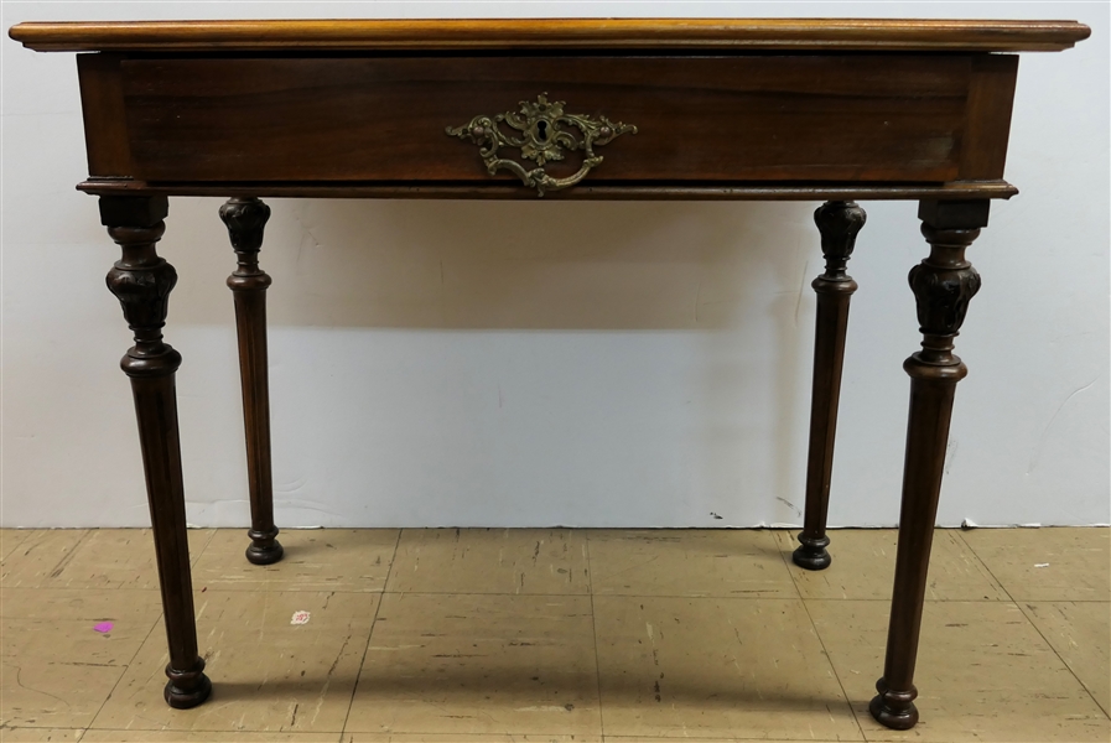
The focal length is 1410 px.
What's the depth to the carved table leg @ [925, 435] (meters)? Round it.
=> about 1.62 meters
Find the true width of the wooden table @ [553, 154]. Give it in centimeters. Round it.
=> about 99 centimeters
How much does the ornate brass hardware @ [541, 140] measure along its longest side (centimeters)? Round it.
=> about 20 centimeters
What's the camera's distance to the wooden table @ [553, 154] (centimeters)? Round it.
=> about 150 centimeters
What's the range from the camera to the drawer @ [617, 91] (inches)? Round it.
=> about 58 inches
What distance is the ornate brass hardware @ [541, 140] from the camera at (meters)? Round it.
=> about 1.50 meters
